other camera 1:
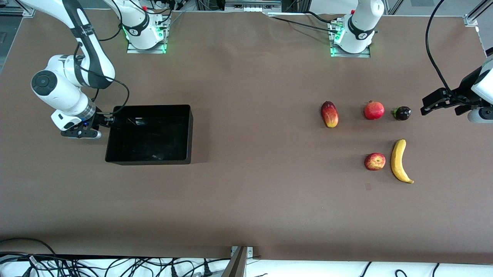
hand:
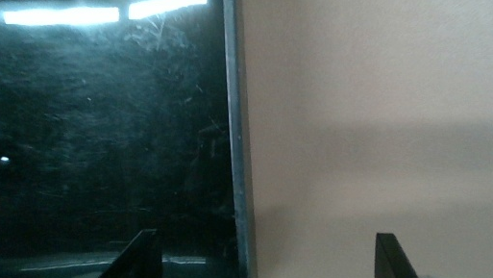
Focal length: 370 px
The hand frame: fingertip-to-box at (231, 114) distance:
7.0 centimetres.
